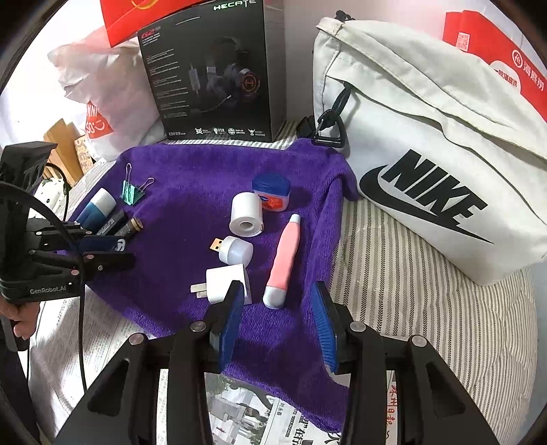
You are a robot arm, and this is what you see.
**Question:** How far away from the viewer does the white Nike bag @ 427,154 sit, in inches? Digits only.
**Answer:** 4.9

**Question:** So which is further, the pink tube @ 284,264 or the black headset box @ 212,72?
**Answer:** black headset box

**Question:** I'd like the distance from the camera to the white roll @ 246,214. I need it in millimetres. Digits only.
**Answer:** 175

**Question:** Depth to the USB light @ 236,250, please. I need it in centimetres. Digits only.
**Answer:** 16.2

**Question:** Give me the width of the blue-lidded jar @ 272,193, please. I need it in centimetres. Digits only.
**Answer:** 3.5

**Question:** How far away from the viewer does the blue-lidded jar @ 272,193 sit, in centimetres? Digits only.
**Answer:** 19.0

